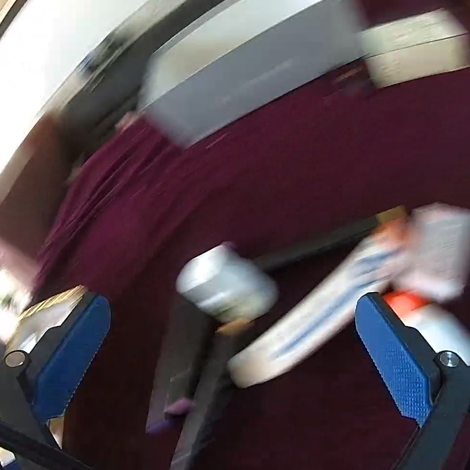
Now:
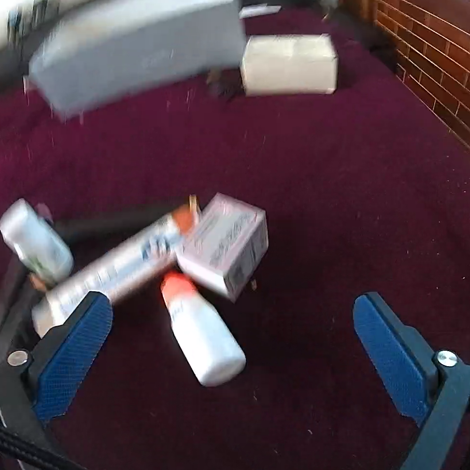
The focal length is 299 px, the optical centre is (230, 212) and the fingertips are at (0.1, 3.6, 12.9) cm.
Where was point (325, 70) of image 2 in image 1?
[458, 47]
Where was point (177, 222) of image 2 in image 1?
[392, 238]
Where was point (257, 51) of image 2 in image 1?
[379, 42]
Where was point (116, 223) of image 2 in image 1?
[314, 249]
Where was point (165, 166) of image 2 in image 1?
[333, 178]
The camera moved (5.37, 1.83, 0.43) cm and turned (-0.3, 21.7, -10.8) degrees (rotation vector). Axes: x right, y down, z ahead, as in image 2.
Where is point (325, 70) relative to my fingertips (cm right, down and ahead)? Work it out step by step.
Match in image 1: (458, 47)
Lens distortion: too large to triangulate
Estimated depth ≈ 27.4 cm
Right of the camera ≈ 9.9 cm
Down from the camera ≈ -14.7 cm
From the fingertips = (right, down, depth) − fingertips = (9.9, -14.7, 27.4) − (0.1, 3.6, 12.9) = (9.8, -18.3, 14.5) cm
If I closed now, would that point be between the fingertips? no
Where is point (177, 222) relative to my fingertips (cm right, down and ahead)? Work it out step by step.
Match in image 1: (392, 238)
Lens distortion: too large to triangulate
Estimated depth ≈ 19.5 cm
Right of the camera = (x − centre x) × depth / focal length = (177 − 230) × 19.5 / 299 = -3.5 cm
Down from the camera = (y − centre y) × depth / focal length = (222 − 212) × 19.5 / 299 = 0.7 cm
From the fingertips = (right, down, depth) − fingertips = (-3.5, 0.7, 19.5) − (0.1, 3.6, 12.9) = (-3.6, -2.9, 6.6) cm
If I closed now, would that point be between the fingertips? no
